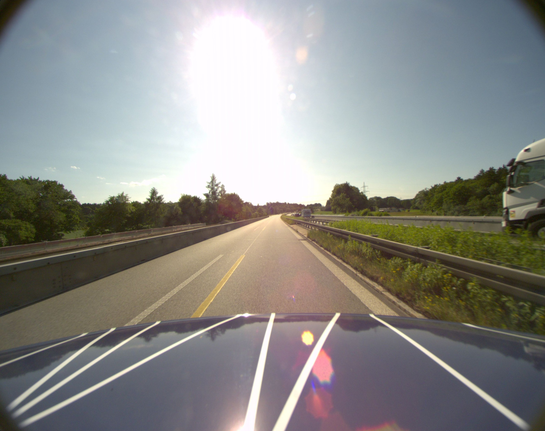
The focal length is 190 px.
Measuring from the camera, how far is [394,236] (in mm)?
5174

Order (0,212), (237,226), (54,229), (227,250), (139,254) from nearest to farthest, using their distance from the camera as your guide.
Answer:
(139,254), (227,250), (237,226), (0,212), (54,229)

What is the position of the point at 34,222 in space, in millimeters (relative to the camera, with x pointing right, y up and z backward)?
(-67205, -1328, -53735)

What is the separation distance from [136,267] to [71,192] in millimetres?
91713

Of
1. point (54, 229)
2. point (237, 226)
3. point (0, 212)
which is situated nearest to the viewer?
point (237, 226)

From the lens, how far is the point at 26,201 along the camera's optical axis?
145ft

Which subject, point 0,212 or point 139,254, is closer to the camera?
point 139,254

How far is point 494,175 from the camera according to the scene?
258 ft

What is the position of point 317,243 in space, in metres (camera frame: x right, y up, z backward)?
(2.11, -1.24, -9.29)

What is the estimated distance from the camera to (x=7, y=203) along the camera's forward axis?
1719 inches

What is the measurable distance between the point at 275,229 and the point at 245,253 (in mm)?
12889

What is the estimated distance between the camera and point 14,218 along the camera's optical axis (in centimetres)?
4783

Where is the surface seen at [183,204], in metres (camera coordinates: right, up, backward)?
(-29.73, 4.19, -62.96)

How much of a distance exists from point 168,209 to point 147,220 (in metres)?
11.7

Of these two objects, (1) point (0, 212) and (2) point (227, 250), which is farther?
(1) point (0, 212)

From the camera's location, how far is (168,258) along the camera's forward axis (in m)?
7.82

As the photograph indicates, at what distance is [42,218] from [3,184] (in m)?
12.0

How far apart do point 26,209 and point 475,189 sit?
143620 millimetres

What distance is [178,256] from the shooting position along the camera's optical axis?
798cm

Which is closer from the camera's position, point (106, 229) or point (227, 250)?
point (227, 250)

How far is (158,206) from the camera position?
46.9 meters

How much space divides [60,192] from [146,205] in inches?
1331

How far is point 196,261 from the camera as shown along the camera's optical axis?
7.20 meters
